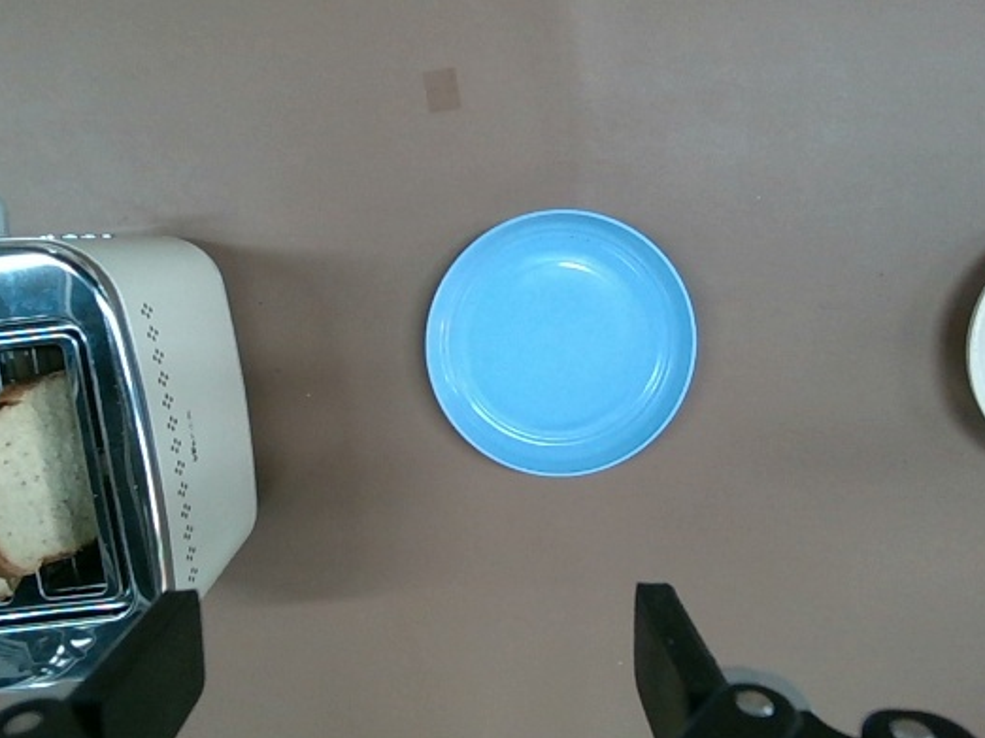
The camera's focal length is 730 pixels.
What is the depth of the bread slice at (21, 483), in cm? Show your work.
Physical size ≈ 9.3 cm
Edges: (2, 391), (39, 567)
Size in the image = √((39 − 2)² + (567 − 391)²) = 180 px
Distance from the camera = focal length × physical size ÷ size in the image = 730 × 9.3 ÷ 180 = 37.7 cm
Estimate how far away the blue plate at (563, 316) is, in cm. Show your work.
Physical size ≈ 19.7 cm
Edges: (427, 342), (695, 342)
Size in the image = 695 − 427 = 268 px
Distance from the camera = focal length × physical size ÷ size in the image = 730 × 19.7 ÷ 268 = 53.7 cm
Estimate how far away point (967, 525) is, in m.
0.58
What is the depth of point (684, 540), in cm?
57.9
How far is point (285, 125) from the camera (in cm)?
53.8
